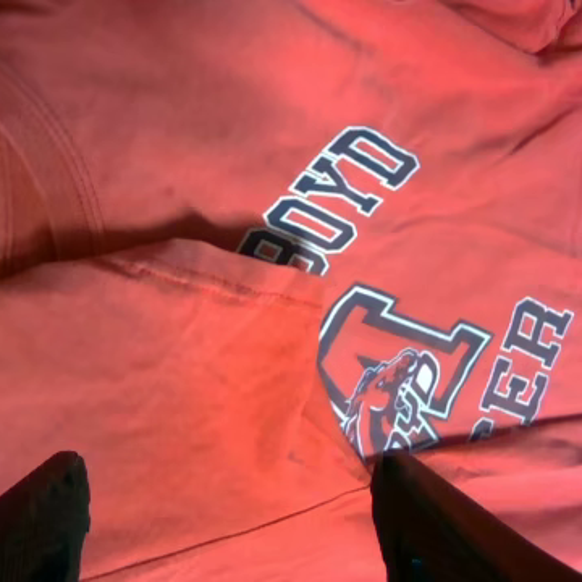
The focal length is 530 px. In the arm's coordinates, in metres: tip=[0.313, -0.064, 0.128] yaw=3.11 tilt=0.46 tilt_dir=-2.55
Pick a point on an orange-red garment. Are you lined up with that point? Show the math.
Orange-red garment: pixel (471, 154)
Going straight down, the gripper lands at: (115, 324)
Offset right in the image ≈ 0.186 m
Offset up in the image ≈ 0.070 m
Image right, in the arm's axes = (cos(yaw), sin(yaw)) = (cos(3.11), sin(3.11)) = (-1.000, 0.032)
Image up, in the arm's axes = (-sin(yaw), cos(yaw)) = (-0.032, -1.000)
Move = offset right × image right + offset up × image up = 0.186 × (-1.000, 0.032) + 0.070 × (-0.032, -1.000) = (-0.188, -0.064) m
Goal = tip + move = (0.313, -0.064) + (-0.188, -0.064) = (0.125, -0.128) m
Distance to move = √((-0.188)² + (-0.064)²) = 0.199 m
Lined up (within 0.02 m)? 0.199 ≥ 0.02, so no
